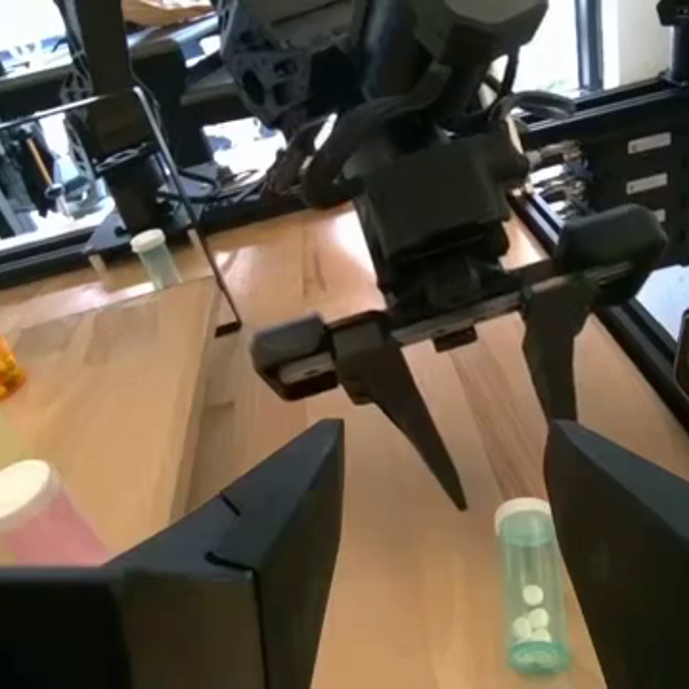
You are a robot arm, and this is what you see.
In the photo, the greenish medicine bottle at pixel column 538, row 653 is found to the right of the gripper.
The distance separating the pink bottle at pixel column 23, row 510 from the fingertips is 0.16 m.
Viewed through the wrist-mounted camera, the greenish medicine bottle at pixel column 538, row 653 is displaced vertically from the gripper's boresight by 0.12 m down.
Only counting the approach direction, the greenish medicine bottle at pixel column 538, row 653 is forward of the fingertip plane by 0.08 m.
